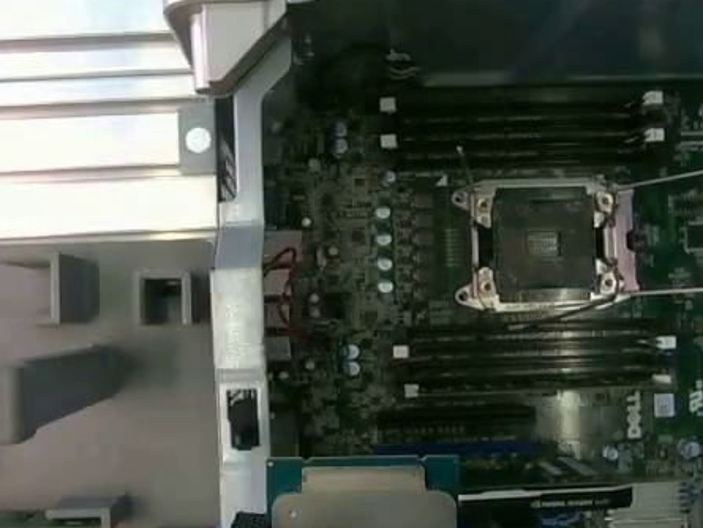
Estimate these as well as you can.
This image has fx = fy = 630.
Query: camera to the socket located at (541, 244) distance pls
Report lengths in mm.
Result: Around 363 mm.
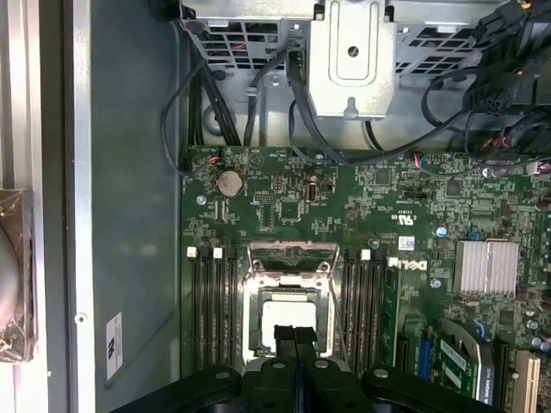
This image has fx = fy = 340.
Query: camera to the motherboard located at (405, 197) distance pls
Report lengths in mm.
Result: Around 277 mm.
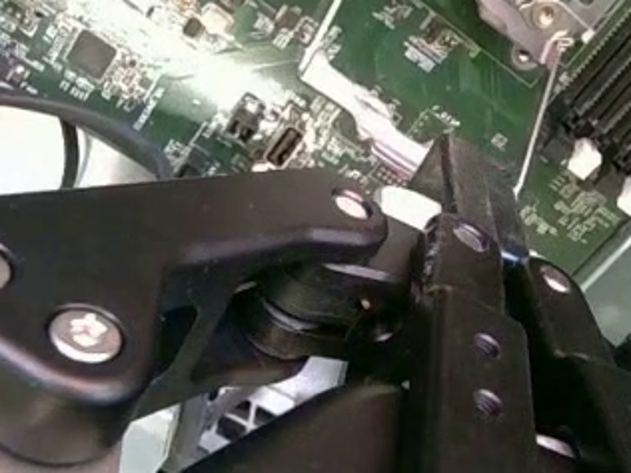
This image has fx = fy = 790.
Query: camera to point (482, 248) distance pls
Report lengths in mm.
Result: Around 124 mm.
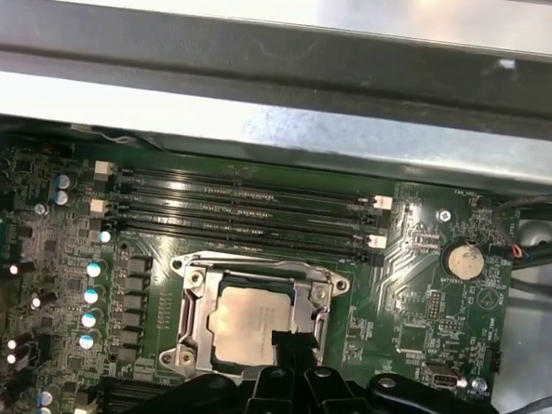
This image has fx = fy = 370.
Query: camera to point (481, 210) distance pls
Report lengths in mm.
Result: Around 211 mm.
